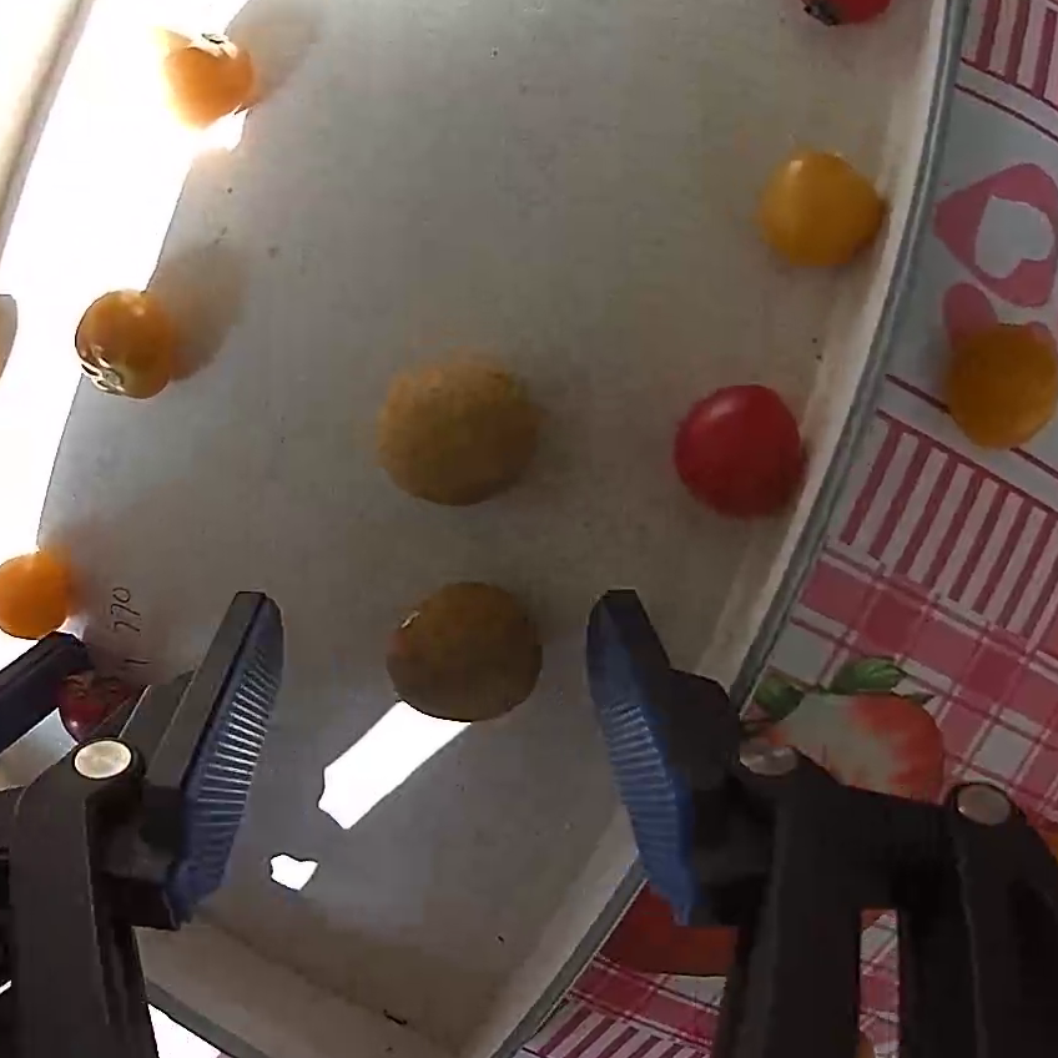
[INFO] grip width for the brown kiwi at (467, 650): 2.7 cm.
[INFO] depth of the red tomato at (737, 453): 11.4 cm.
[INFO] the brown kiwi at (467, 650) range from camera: 12.6 cm.
